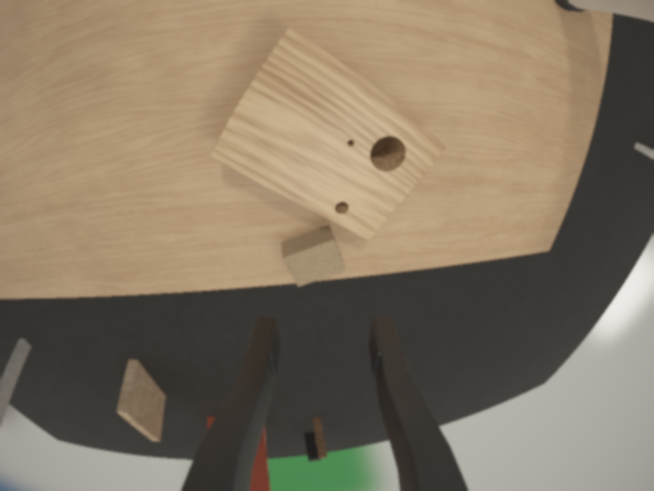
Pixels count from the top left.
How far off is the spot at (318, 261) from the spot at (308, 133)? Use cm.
16
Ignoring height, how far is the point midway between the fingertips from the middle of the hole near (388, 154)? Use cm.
9
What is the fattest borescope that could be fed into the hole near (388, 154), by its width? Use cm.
4
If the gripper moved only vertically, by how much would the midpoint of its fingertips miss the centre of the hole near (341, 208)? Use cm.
7
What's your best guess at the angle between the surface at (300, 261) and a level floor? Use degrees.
0
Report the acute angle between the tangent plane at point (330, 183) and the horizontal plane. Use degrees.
0
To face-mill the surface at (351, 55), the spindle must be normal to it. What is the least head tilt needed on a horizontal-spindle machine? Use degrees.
90
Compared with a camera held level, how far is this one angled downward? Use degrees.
53
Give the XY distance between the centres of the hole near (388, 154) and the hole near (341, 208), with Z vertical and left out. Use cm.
7
